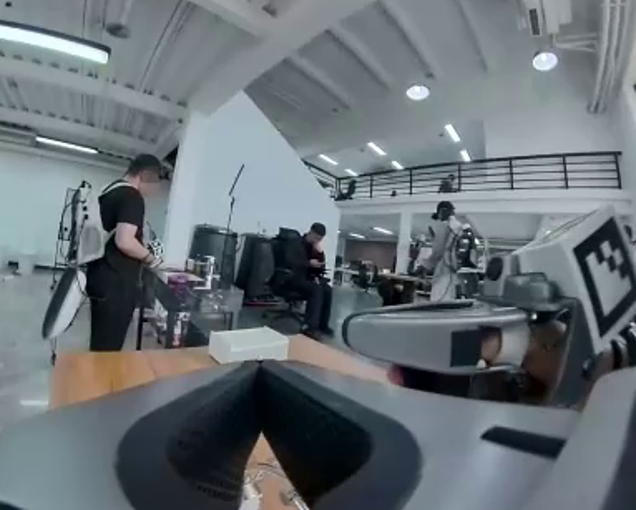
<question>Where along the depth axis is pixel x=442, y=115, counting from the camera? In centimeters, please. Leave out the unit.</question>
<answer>665.4</answer>
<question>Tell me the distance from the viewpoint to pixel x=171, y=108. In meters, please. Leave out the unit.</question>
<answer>2.674</answer>
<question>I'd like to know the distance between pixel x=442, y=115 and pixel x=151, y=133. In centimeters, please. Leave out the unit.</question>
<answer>758.7</answer>
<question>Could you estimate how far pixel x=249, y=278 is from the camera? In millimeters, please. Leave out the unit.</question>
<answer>3691</answer>
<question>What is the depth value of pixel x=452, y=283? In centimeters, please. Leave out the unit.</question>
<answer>240.7</answer>
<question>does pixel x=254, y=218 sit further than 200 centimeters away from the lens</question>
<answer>Yes.</answer>
